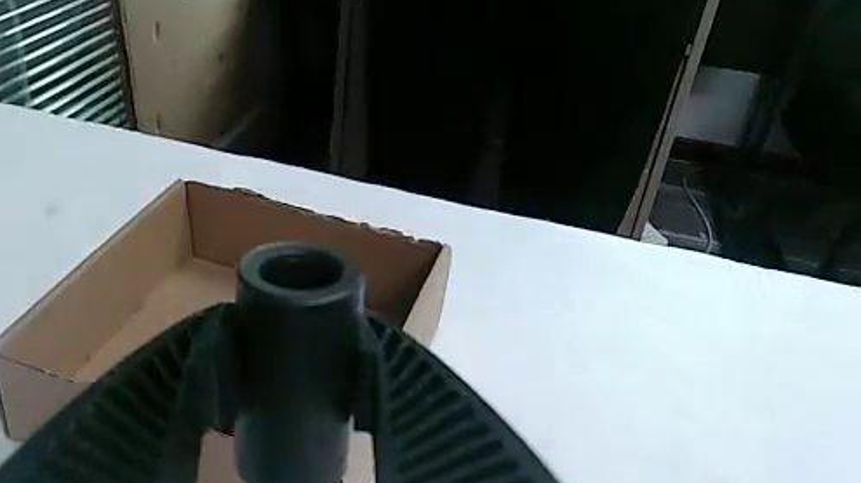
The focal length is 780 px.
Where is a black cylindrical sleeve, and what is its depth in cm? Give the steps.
Position in the image: (300, 362)
Edge pixels: (240, 369), (362, 371)
Size in the image = √((362 − 240)² + (371 − 369)²) = 122 px
True size ≈ 2.0 cm
Depth = focal length × true size ÷ size in the image = 780 × 2.0 ÷ 122 = 12.8 cm
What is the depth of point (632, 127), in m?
0.89
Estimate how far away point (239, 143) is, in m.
1.53
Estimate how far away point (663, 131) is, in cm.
94.3
